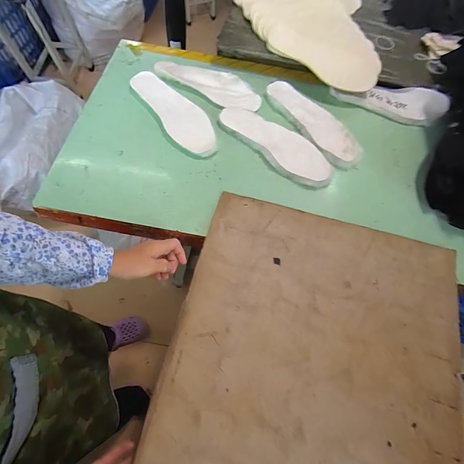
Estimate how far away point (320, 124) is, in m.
0.625
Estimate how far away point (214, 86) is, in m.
0.660
